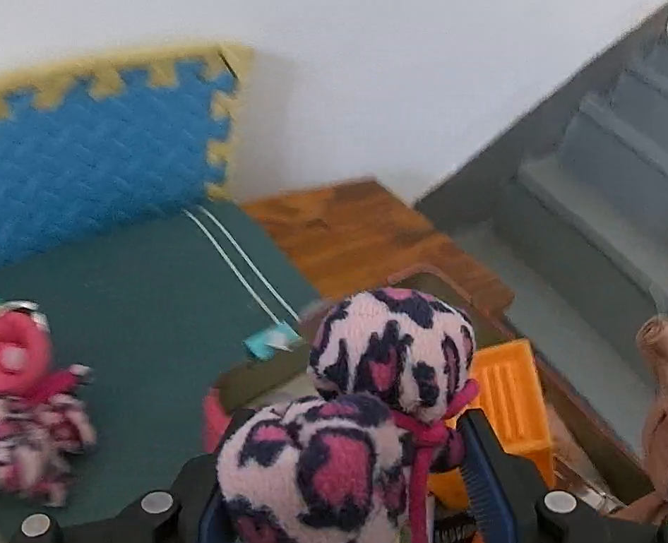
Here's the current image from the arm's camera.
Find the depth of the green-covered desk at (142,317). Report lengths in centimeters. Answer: Approximately 27.7 centimetres
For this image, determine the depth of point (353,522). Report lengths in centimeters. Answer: Approximately 6.9 centimetres
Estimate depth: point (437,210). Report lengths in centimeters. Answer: Approximately 82.3 centimetres
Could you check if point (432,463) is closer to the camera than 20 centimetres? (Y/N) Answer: Y
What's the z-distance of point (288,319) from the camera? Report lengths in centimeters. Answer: Approximately 30.6 centimetres
